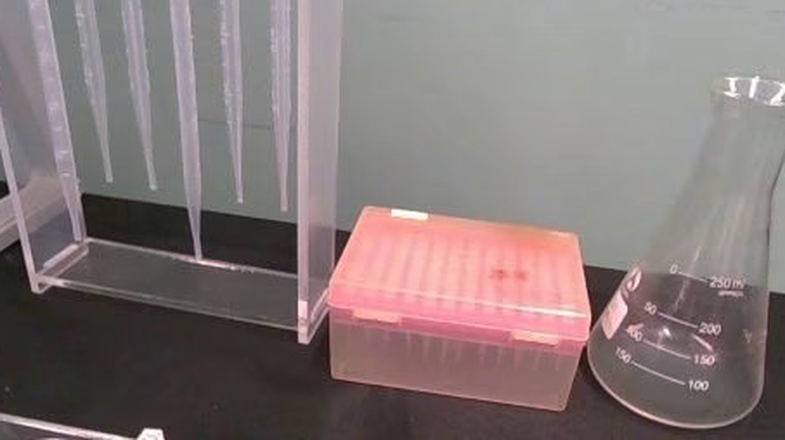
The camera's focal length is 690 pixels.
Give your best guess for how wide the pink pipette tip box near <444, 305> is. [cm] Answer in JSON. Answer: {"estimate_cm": 11.5}
